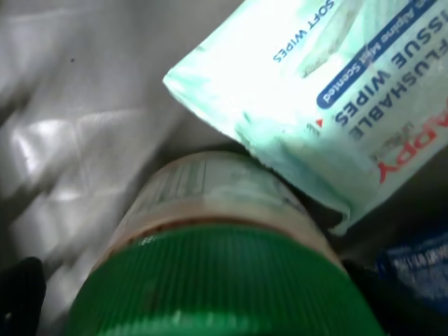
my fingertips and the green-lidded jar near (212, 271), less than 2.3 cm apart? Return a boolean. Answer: false
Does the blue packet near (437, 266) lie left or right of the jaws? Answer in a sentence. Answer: Aligning the TCP with the blue packet near (437, 266) requires a shift to the right.
